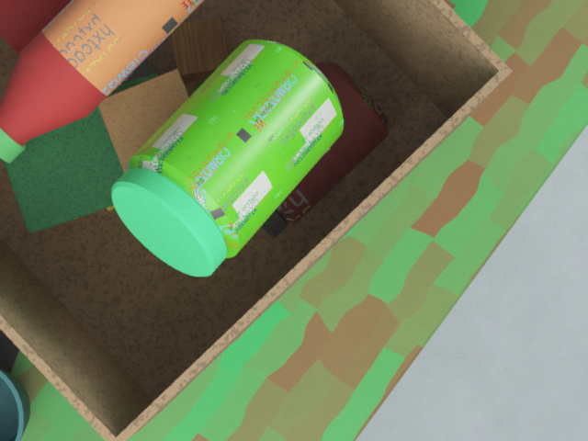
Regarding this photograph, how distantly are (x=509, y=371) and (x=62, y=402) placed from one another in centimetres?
96.3

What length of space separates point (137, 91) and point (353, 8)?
0.601 ft

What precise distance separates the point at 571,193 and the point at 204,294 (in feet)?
3.181

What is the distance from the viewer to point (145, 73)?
0.908 metres

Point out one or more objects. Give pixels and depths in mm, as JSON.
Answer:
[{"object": "jar", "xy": [229, 156], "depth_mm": 702}]

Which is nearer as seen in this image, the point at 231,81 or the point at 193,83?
the point at 231,81

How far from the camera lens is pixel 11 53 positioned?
93.8 cm

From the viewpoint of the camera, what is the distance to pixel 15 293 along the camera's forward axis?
31.53 inches

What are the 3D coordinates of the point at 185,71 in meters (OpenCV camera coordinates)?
(-0.075, -0.103, 0.901)

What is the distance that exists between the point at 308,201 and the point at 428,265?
11.1cm

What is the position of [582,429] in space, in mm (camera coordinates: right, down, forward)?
(391, 283, 1767)

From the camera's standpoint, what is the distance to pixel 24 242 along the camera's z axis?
3.052 ft

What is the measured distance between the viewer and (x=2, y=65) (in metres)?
0.937

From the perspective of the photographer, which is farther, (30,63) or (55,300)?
(55,300)

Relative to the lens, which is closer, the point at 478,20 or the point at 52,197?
the point at 52,197

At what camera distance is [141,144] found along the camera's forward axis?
79.3 centimetres

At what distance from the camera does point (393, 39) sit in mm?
875

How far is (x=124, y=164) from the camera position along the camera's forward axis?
0.790 m
